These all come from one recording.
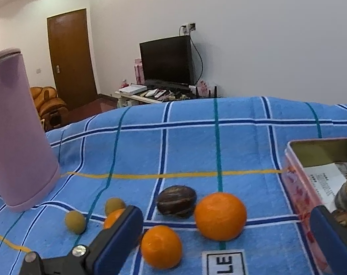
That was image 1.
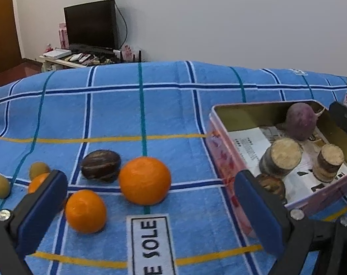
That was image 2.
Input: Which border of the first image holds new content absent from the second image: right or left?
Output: Left
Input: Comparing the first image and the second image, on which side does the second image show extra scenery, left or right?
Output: Right
